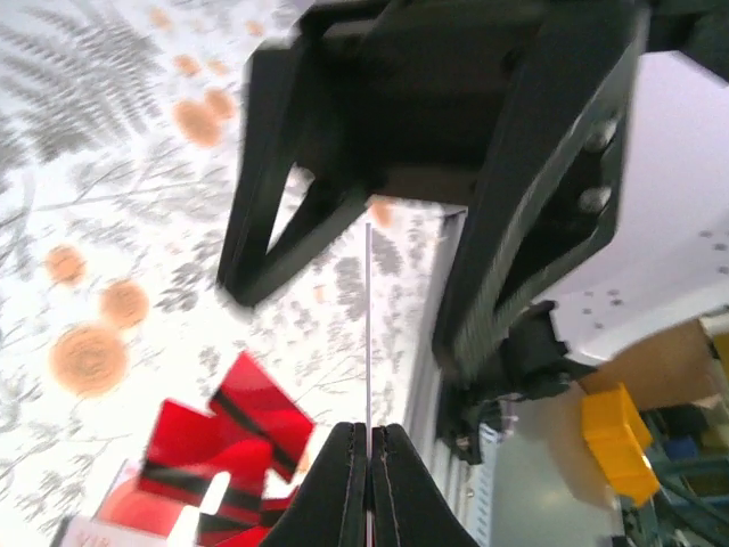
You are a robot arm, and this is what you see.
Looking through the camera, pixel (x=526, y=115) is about 4.2 inches away.
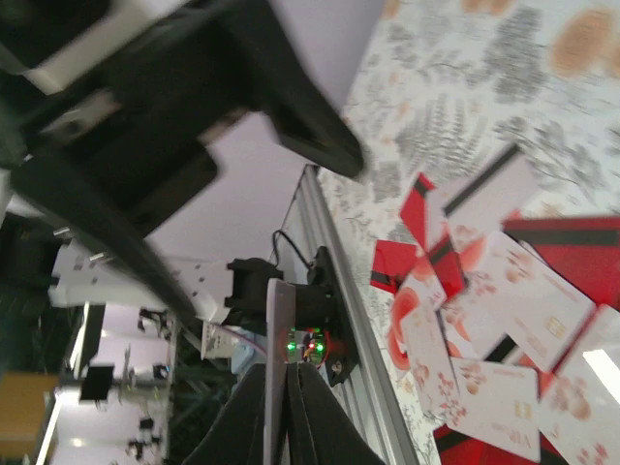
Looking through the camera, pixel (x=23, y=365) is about 160.1 inches away.
